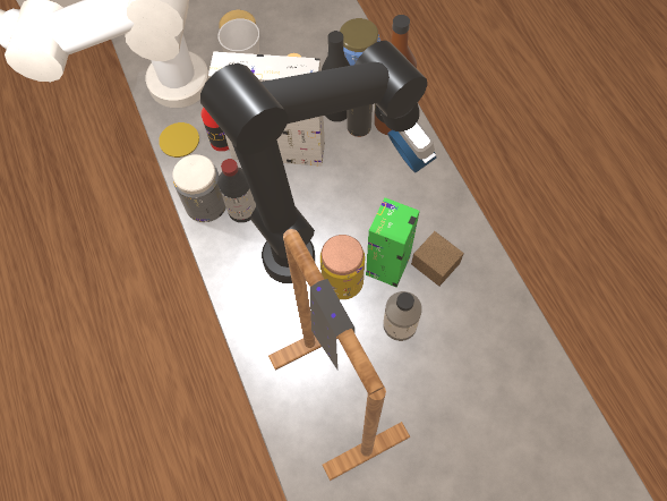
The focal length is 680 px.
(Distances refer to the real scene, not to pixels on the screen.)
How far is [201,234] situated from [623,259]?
1.351 m

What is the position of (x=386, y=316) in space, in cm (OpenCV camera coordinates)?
(9.5, 11.9, 121.5)

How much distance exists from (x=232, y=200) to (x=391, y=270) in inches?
13.04

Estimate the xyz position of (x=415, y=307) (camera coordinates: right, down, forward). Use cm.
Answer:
(14.3, 10.0, 119.0)

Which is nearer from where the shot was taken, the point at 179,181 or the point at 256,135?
the point at 256,135

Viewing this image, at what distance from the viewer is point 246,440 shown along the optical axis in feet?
6.154

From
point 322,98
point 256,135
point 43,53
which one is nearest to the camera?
point 256,135

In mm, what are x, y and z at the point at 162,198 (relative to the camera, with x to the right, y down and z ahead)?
(-555, -167, 2198)

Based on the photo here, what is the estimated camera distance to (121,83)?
239.5 cm

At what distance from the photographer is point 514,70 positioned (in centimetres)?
238.3

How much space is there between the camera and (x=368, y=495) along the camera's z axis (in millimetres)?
1165

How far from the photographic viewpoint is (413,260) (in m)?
1.316

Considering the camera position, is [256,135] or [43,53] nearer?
[256,135]

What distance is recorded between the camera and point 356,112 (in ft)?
4.554

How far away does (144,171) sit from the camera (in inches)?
88.29

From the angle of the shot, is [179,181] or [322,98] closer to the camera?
[322,98]

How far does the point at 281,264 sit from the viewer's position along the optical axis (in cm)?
130.2

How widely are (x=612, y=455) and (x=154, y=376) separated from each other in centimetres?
126.4

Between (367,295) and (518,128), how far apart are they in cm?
121.7

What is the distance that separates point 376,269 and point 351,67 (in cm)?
43.4

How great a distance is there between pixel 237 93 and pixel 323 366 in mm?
595

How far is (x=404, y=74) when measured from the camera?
3.266 ft

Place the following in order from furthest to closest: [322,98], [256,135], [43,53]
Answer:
[43,53]
[322,98]
[256,135]
